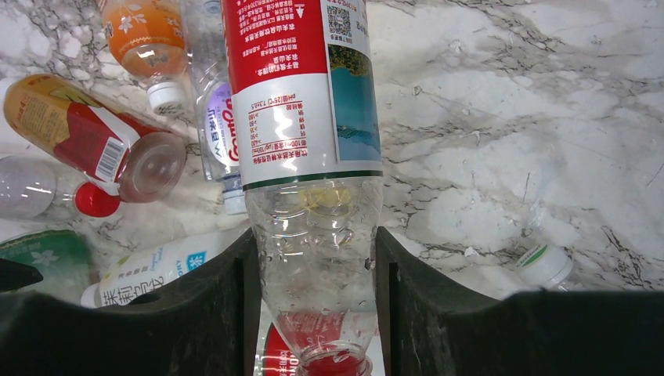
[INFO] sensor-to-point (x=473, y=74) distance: 26.3 centimeters.
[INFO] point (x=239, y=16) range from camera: 12.3 centimeters.
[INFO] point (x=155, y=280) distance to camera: 25.3 centimeters.
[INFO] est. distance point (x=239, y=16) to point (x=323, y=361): 13.0 centimeters.
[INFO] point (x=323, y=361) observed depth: 12.5 centimeters.
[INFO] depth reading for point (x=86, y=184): 29.3 centimeters.
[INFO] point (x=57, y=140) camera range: 26.9 centimeters.
